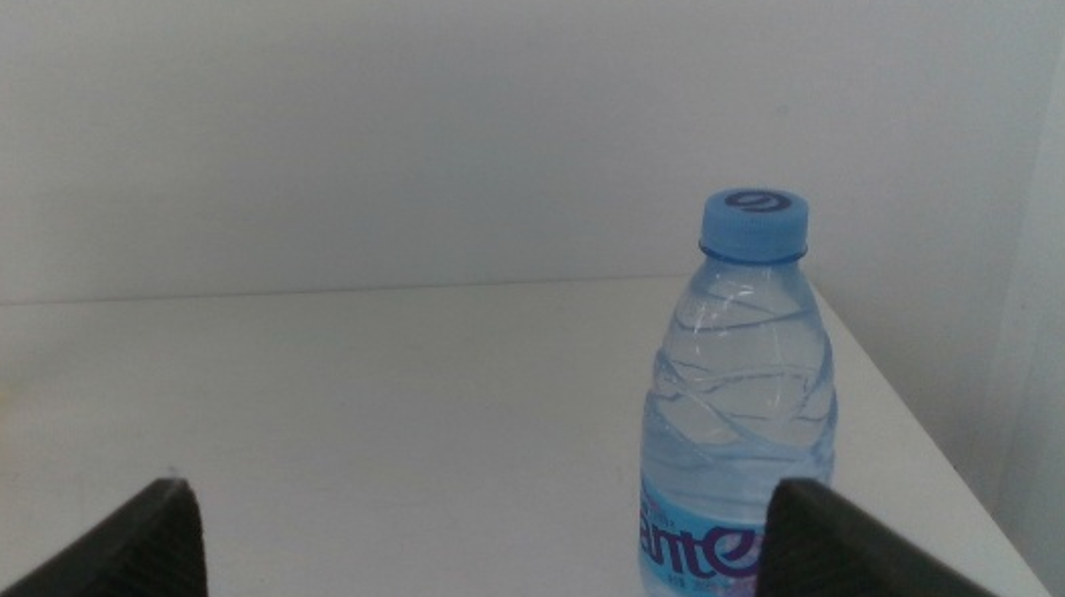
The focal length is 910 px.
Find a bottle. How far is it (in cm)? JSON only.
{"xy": [742, 401], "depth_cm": 28.9}
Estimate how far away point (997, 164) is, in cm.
59.6
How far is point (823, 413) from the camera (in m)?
0.30
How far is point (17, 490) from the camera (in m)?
0.43
